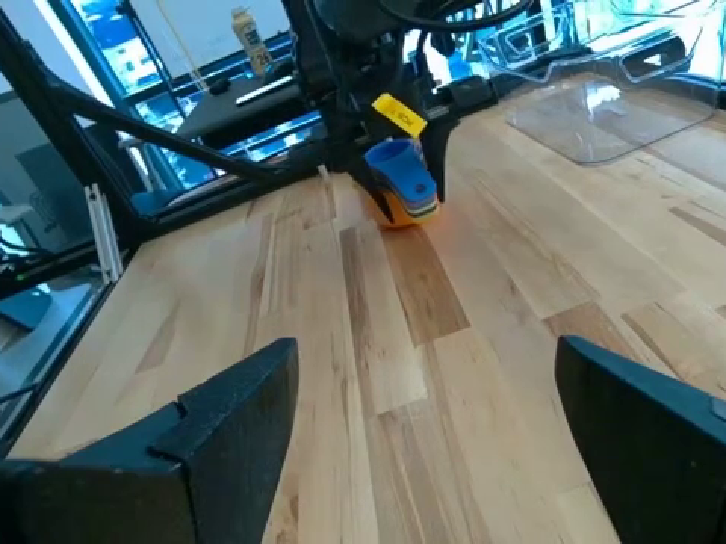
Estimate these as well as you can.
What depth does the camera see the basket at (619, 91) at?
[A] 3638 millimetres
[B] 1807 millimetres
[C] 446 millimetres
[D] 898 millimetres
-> C
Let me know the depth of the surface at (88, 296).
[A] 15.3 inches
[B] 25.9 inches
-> B
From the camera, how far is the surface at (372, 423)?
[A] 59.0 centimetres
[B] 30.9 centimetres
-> B
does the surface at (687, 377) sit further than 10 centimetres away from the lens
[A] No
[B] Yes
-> B
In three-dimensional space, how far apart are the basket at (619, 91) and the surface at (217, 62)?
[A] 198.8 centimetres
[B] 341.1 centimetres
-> B
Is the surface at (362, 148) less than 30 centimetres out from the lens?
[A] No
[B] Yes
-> A
